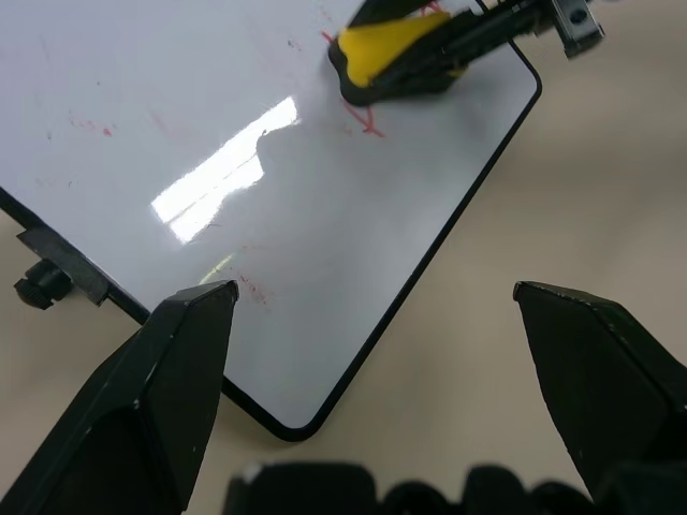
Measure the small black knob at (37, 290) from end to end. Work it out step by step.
Real size ≈ 1.5 cm
Edges: (26, 302), (59, 269)
Size in pixels = √((59 - 26)² + (302 - 269)²) = 47 px
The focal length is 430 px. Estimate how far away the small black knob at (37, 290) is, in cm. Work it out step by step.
Depth = focal length · real size / size in pixels = 430 · 1.5 / 47 = 13.7 cm
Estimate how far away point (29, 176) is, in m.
0.141
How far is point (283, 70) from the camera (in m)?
0.198
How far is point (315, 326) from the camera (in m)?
0.178
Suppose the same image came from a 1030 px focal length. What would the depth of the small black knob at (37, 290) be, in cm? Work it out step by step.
Depth = focal length · real size / size in pixels = 1030 · 1.5 / 47 = 32.9 cm
